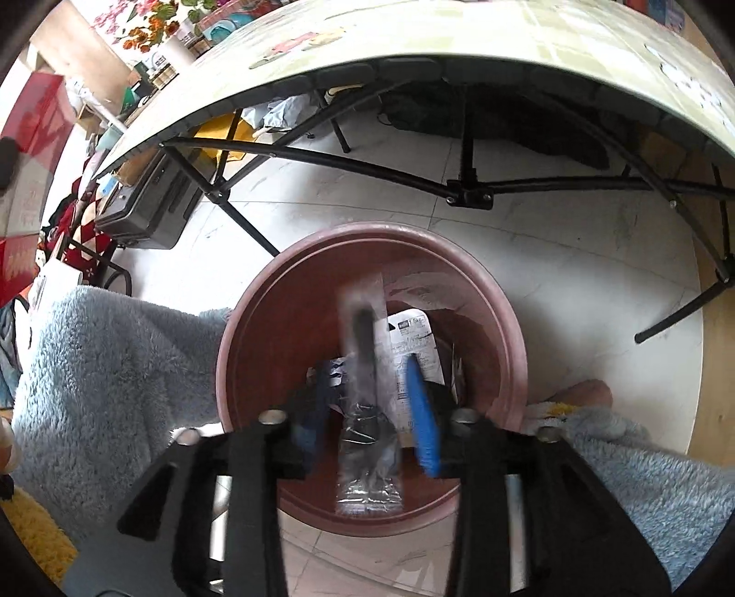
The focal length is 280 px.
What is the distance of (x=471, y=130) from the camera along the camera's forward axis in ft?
0.858

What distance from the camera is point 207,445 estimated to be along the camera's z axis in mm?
66

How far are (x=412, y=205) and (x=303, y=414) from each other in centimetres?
63.6

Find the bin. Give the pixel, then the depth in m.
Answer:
(276,331), 0.297 m

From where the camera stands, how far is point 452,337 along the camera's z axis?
1.182 feet

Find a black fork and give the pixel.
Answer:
[365, 349]

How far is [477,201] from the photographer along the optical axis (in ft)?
0.855

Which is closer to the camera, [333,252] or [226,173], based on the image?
[333,252]

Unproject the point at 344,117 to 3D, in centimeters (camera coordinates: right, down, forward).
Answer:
(-8.5, -63.1, 87.0)

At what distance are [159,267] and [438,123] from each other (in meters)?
1.150

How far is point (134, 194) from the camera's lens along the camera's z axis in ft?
2.392

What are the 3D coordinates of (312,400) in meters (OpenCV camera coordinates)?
(-0.019, 0.037, 0.093)

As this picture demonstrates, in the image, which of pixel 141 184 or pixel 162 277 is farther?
pixel 162 277

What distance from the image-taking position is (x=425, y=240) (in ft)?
0.737

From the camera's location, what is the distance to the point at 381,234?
0.242 meters

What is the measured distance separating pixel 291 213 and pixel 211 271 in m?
0.319

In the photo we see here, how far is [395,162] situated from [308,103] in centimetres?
37.6

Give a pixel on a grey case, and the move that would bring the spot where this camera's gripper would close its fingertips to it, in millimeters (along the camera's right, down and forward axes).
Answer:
(147, 202), offset (-816, -375, 642)

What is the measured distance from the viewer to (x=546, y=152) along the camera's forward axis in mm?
585

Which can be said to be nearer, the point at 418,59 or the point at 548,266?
the point at 418,59
